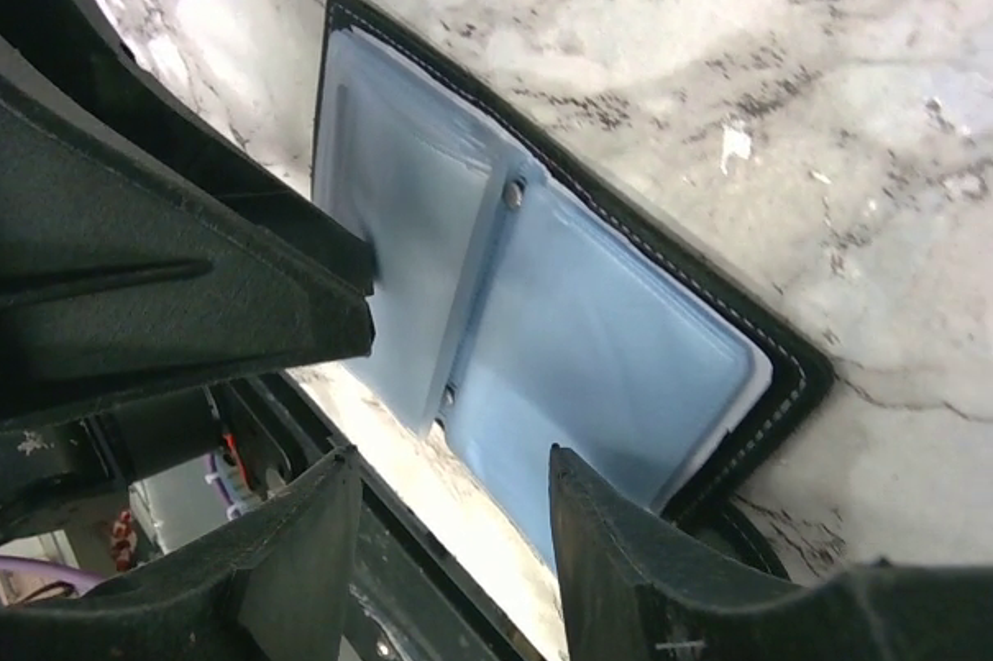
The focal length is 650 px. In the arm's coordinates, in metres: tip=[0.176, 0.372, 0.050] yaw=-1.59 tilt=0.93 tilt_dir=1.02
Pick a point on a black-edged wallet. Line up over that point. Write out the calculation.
Black-edged wallet: pixel (547, 317)
Going straight down, the gripper lands at: (534, 424)
Offset right in the image ~ 0.005 m
Offset up in the image ~ 0.030 m
Image right, in the arm's axes = (cos(yaw), sin(yaw)) = (cos(-1.59), sin(-1.59)) = (-0.019, -1.000)
Image up, in the arm's axes = (-sin(yaw), cos(yaw)) = (1.000, -0.019)
Move = offset right * image right + offset up * image up = 0.005 * (-0.019, -1.000) + 0.030 * (1.000, -0.019) = (0.030, -0.006) m
New position = tip + move = (0.176, 0.372) + (0.030, -0.006) = (0.206, 0.366) m
Distance to move = sqrt(0.030**2 + (-0.006)**2) = 0.031 m
Lined up already (within 0.02 m)? 0.031 >= 0.02, so no
